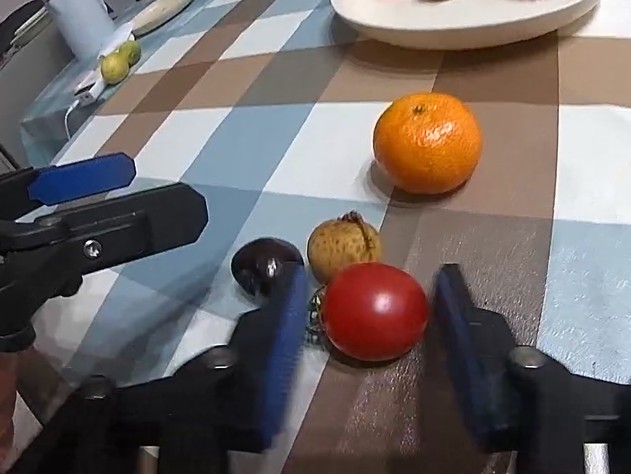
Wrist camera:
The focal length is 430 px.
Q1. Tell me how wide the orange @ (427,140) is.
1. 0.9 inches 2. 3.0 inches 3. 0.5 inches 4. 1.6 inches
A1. 4

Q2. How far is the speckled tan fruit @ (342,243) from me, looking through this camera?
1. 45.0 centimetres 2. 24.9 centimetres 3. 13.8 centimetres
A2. 3

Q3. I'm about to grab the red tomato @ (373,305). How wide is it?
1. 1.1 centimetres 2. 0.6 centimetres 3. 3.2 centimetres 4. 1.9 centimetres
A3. 3

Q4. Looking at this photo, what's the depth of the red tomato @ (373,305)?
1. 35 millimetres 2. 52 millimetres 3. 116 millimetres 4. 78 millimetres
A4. 3

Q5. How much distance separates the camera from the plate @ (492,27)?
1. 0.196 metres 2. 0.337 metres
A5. 1

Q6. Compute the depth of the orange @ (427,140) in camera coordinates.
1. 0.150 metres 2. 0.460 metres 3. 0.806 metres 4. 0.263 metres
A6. 1

